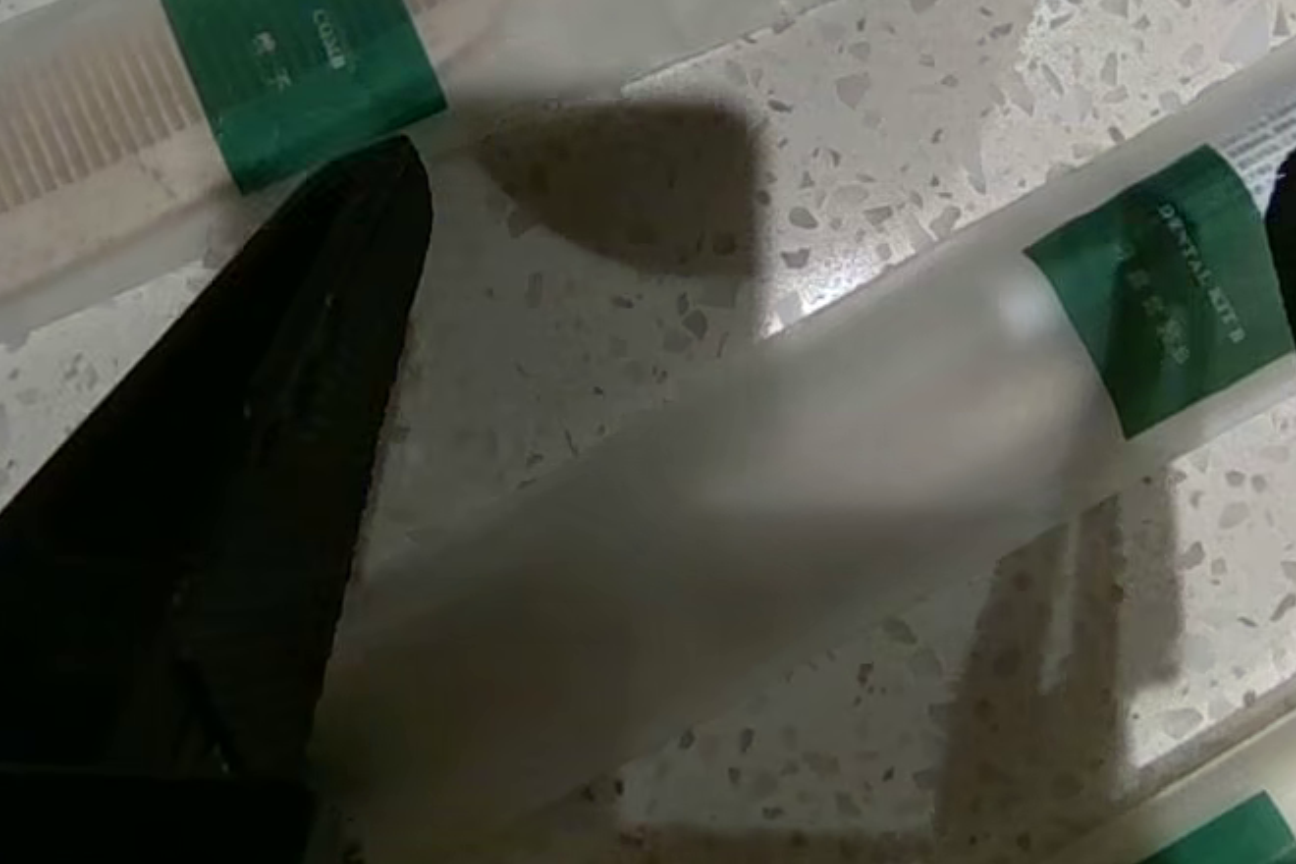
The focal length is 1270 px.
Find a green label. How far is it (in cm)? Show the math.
Pixel: (315, 79)
Edges: (199, 91), (405, 7)
Apparent size = sqrt((405 - 199)^2 + (91 - 7)^2) = 222 px
Real size ≈ 2.8 cm
Distance = focal length * real size / apparent size = 1270 * 2.8 / 222 = 16.0 cm
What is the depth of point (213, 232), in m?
0.161
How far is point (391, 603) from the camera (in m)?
0.156
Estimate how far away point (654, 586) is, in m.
0.152
